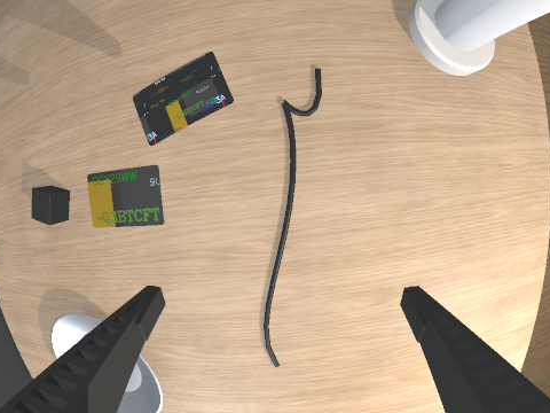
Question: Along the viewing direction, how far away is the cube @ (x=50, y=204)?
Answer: approximately 8.8 in

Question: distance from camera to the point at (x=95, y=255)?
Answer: approximately 10.2 in

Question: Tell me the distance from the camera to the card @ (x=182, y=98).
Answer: approximately 9.1 in

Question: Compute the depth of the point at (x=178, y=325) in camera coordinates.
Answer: approximately 10.3 in

